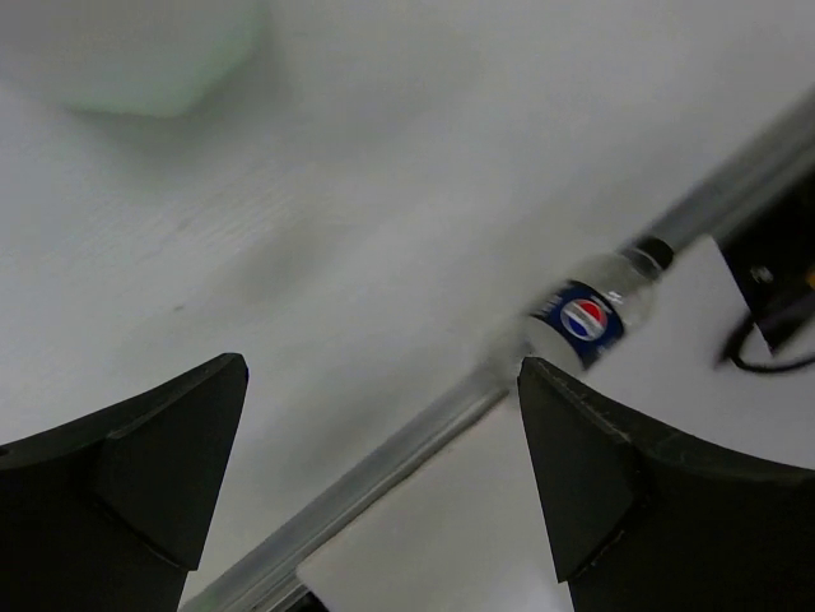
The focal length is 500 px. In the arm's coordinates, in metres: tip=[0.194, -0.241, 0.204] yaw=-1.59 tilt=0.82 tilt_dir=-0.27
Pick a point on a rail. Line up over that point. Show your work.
Rail: at (383, 466)
Spot straight below the gripper: (317, 309)
Offset right in the image ≈ 0.046 m
Offset up in the image ≈ -0.115 m
Image right, in the arm's axes = (cos(yaw), sin(yaw)) = (cos(-1.59), sin(-1.59)) = (-0.019, -1.000)
Image up, in the arm's axes = (-sin(yaw), cos(yaw)) = (1.000, -0.019)
Move = offset right × image right + offset up × image up = 0.046 × (-0.019, -1.000) + (-0.115) × (1.000, -0.019) = (-0.116, -0.044) m
Goal = tip + move = (0.194, -0.241) + (-0.116, -0.044) = (0.078, -0.285) m
Distance to move = √((-0.116)² + (-0.044)²) = 0.124 m
Lined up before the move (within 0.02 m)? 0.124 ≥ 0.02, so no
